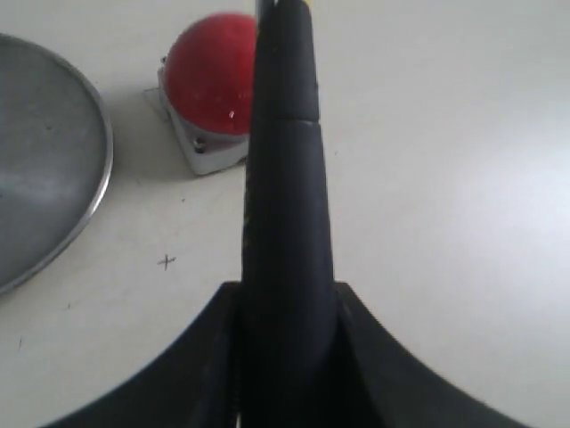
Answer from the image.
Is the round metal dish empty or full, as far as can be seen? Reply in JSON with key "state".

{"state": "empty"}

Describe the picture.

A black gripper reaches over a pale, marked tabletop with a red dome button on a light base and a round grey metal dish at the left edge.

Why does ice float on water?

Ice is less dense than liquid water.

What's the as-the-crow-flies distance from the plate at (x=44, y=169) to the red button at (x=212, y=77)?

Approximately 12.2 cm.

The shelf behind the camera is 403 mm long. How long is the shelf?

403 mm

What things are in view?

Red dome button, round grey metal dish, black gripper, pale tabletop

